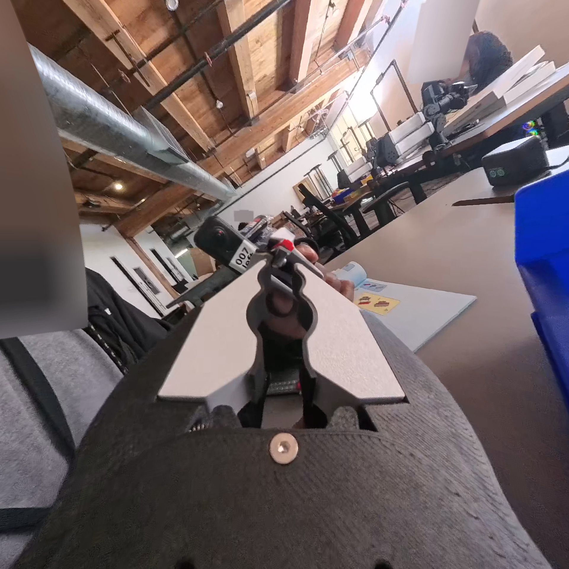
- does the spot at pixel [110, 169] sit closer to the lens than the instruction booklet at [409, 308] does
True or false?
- False.
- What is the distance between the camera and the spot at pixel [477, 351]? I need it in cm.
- 20 cm.
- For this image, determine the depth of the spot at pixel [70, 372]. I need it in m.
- 0.24 m.
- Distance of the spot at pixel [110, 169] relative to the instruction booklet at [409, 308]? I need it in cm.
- 541 cm.
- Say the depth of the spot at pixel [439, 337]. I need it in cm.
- 23 cm.
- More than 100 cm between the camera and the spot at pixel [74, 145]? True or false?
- True.
